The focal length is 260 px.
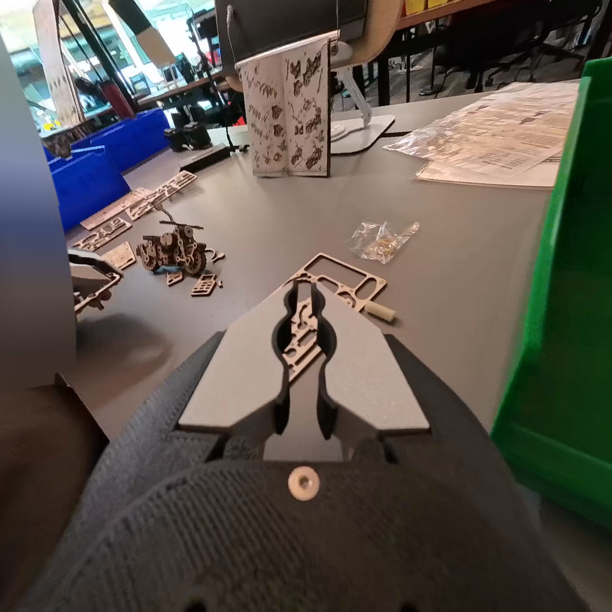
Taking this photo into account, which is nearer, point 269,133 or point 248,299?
point 248,299

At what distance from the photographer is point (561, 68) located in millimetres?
2114

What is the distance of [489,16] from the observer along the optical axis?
1.277 meters

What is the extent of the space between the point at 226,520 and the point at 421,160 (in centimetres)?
45.8

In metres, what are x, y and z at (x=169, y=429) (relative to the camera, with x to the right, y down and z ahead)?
(-0.034, 0.030, 0.063)

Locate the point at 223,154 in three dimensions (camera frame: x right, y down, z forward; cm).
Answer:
(-20.7, -38.3, 64.8)

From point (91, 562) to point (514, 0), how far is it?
2109mm

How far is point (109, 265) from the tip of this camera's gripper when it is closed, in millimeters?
226

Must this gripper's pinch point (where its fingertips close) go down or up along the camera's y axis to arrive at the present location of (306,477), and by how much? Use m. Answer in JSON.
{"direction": "down", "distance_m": 0.049}

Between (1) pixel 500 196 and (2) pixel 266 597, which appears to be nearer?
(2) pixel 266 597

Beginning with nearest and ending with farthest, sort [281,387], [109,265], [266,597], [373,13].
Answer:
[266,597] < [281,387] < [109,265] < [373,13]

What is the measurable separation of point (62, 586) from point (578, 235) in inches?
13.43

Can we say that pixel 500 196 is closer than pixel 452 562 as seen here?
No

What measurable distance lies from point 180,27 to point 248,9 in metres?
5.879

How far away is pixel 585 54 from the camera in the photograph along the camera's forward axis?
7.093 feet

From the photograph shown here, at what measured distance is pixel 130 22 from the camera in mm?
2070

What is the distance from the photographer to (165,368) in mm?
248

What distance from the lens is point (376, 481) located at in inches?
1.98

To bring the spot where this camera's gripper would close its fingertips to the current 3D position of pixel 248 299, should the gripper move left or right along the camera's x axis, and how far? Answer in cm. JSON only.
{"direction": "left", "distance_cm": 6.3}

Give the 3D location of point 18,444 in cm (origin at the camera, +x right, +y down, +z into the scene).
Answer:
(-23.8, 11.4, 21.2)

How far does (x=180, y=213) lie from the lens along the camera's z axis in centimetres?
49.5

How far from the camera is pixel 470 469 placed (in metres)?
0.056

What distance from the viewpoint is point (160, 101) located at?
105.15 inches

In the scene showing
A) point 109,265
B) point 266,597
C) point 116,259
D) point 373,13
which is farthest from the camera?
point 116,259

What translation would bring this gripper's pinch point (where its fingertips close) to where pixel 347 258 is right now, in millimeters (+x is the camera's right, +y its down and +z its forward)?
(46, -38, 129)

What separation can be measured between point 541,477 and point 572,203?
0.272 metres

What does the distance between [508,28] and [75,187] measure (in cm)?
214.2
